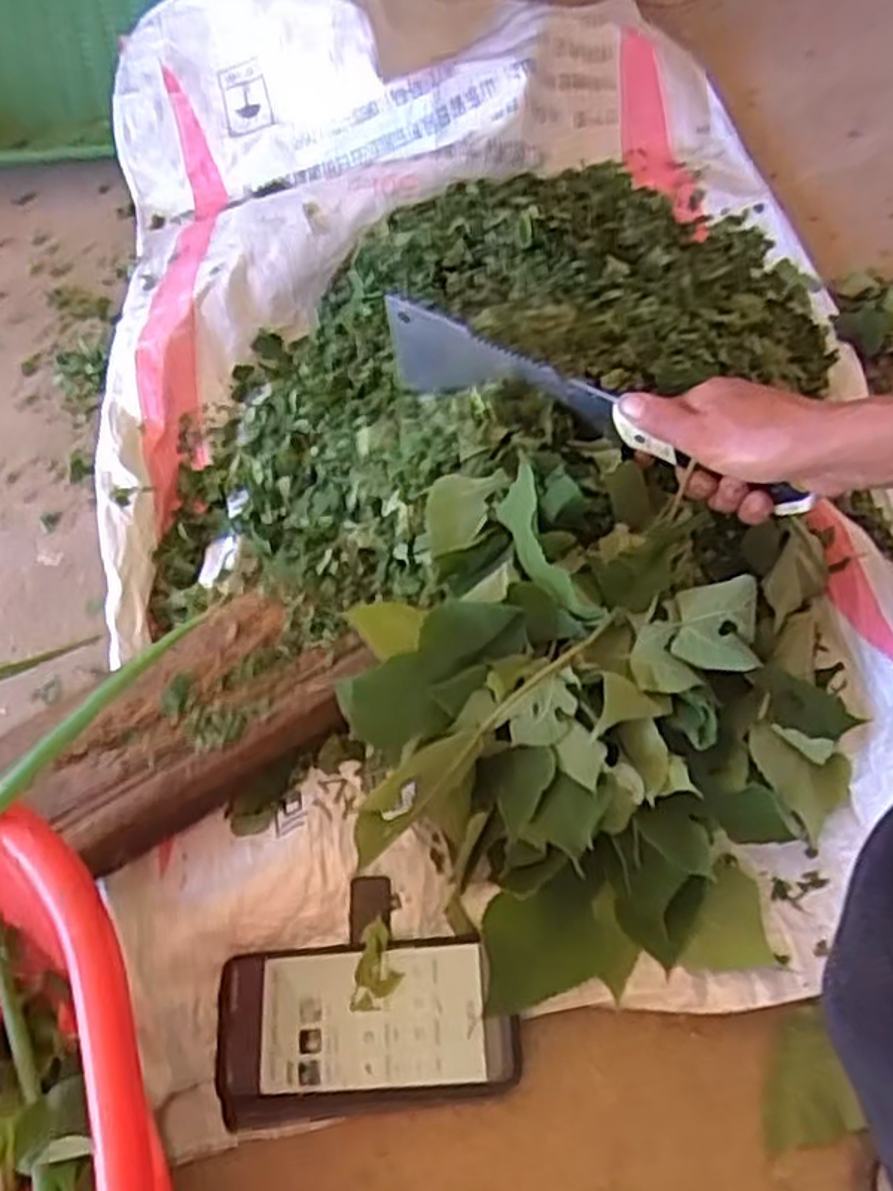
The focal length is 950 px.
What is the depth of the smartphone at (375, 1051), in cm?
53.1
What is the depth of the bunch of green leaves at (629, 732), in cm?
55.8
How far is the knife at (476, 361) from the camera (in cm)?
60.8
